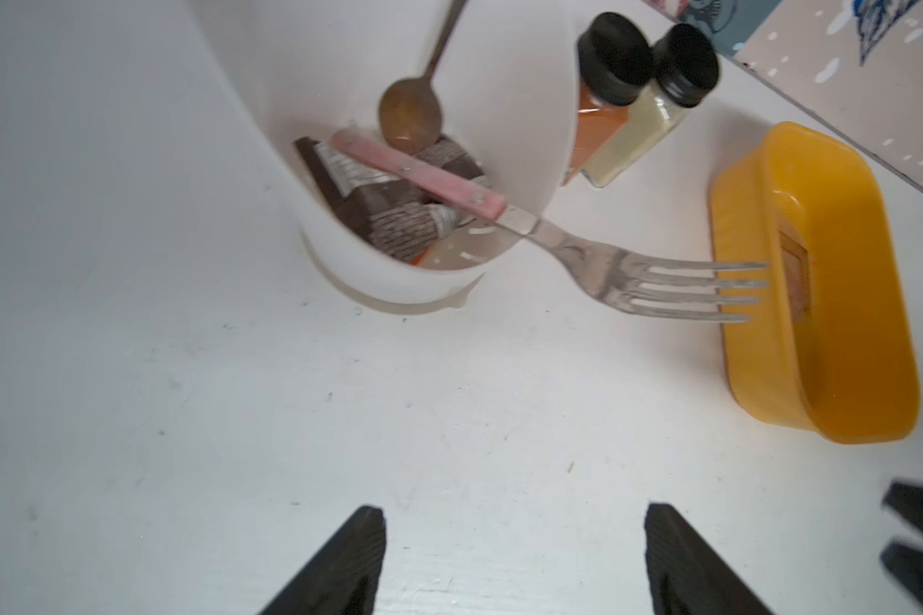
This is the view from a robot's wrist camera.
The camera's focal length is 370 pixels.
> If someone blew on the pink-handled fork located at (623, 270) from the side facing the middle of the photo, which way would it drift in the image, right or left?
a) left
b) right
b
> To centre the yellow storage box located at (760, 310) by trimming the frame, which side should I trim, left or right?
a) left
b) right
a
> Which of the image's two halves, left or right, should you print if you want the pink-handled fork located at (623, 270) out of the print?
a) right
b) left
b
